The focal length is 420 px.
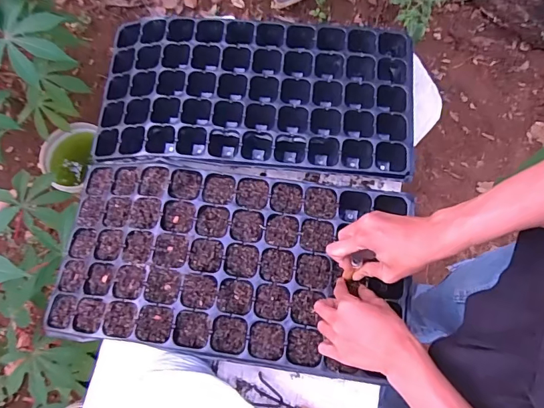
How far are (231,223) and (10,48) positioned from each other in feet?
2.239

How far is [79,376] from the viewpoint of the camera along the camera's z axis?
1.021 meters

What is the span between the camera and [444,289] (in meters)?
0.723

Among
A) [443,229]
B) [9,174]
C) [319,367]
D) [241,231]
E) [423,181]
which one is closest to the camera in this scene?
[443,229]

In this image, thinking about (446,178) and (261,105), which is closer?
(261,105)

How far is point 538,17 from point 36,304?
196.6cm

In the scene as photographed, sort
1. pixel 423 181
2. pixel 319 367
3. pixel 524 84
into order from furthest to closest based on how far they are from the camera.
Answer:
pixel 524 84, pixel 423 181, pixel 319 367

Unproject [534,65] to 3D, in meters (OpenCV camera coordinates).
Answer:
(1.105, -0.580, 1.780)

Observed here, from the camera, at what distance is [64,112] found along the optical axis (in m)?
1.191

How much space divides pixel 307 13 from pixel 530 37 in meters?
0.924

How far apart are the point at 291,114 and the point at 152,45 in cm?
27.5

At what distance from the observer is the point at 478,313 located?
47.7cm

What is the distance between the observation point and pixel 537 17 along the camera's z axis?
5.446 feet

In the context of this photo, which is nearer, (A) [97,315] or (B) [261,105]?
(A) [97,315]

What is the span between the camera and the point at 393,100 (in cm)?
69.8

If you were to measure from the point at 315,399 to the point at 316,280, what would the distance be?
0.540ft

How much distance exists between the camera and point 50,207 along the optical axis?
95.9 centimetres

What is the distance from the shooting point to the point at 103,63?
60.09 inches

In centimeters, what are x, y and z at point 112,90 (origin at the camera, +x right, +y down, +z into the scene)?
(-27.8, -19.8, 73.9)

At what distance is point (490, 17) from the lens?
1781 mm

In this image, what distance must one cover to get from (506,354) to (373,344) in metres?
0.133

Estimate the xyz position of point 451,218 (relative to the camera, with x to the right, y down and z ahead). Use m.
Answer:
(0.193, 0.015, 0.456)
